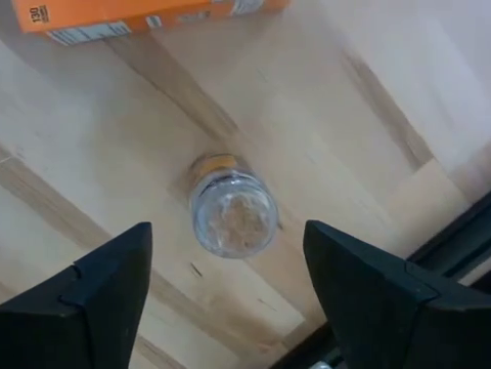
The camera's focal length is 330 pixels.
to get to the orange box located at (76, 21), which way does the gripper go and how far on each axis
Measure in millimetres. Answer in a sentence.
My fingers reach the orange box once I move 61 mm to the left, 69 mm up and 48 mm forward.
Tell the distance of the fingers tips to the small jar. Measure in millimetres. Answer in a sentence.
The gap from the gripper tips to the small jar is around 33 mm.
